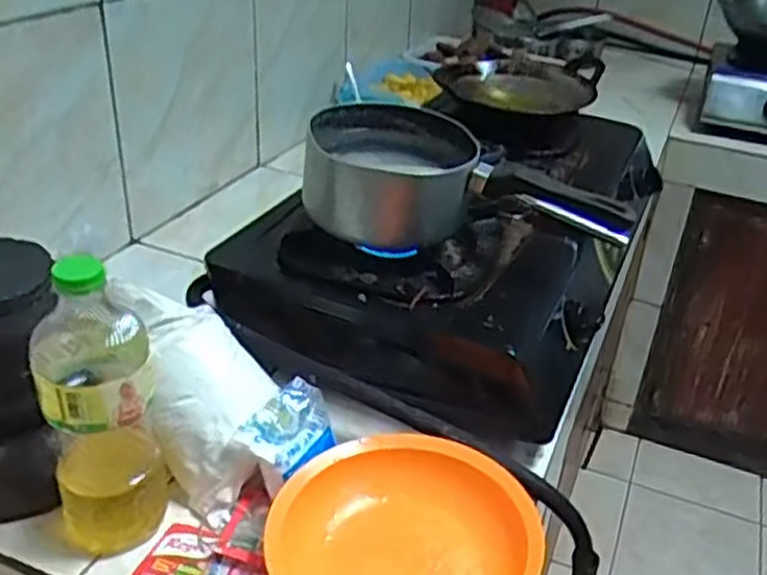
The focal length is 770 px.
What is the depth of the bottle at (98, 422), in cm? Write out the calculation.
Endpoints: (72, 254), (123, 552)
Real size ~ 21.5 cm
Apparent size = sqrt((123 - 72)**2 + (552 - 254)**2) = 302 px
Distance = focal length * real size / apparent size = 770 * 21.5 / 302 = 54.8 cm
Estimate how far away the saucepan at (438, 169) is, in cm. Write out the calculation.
Endpoints: (301, 192), (634, 211)
Real size ~ 33.3 cm
Apparent size = sqrt((634 - 301)**2 + (211 - 192)**2) = 334 px
Distance = focal length * real size / apparent size = 770 * 33.3 / 334 = 76.8 cm
